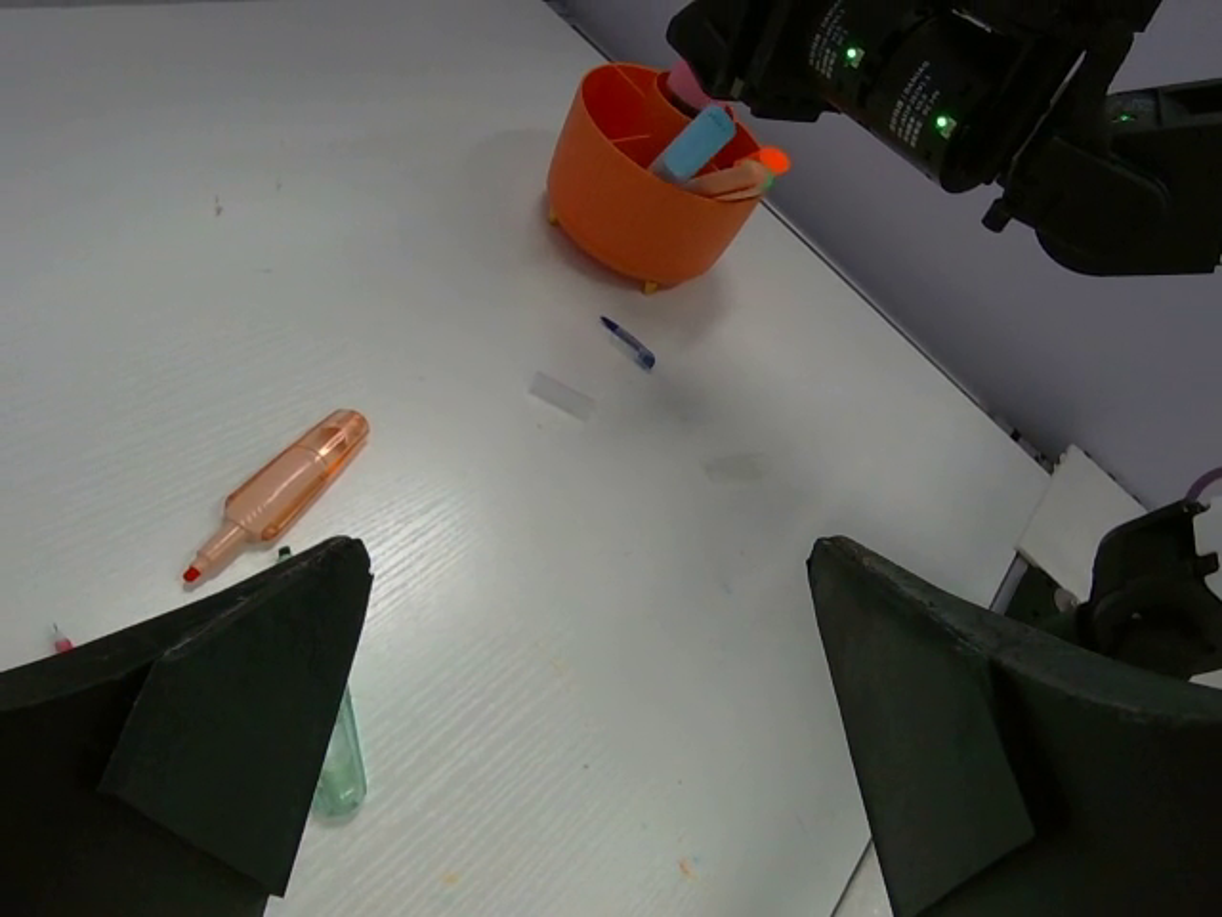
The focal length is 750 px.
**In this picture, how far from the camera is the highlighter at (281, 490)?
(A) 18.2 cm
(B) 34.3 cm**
B

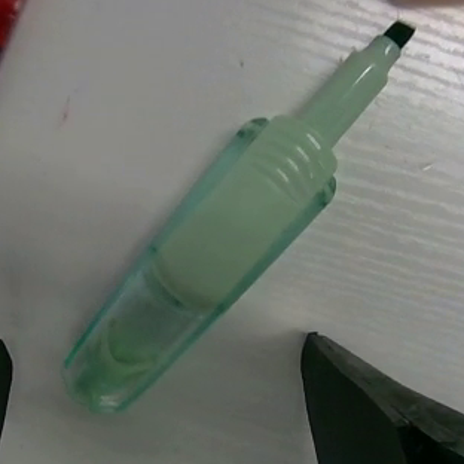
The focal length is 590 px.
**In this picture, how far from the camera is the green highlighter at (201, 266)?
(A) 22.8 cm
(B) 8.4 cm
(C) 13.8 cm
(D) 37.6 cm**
C

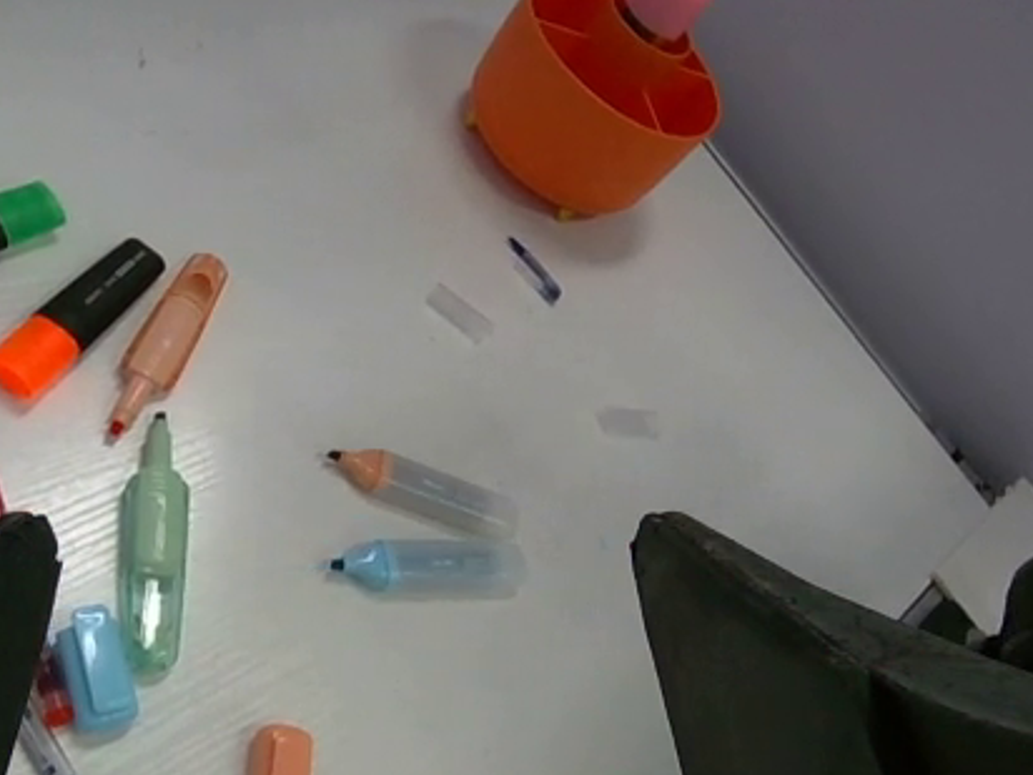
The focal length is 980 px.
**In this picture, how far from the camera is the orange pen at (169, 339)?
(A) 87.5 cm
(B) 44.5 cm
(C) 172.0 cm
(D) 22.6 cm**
B

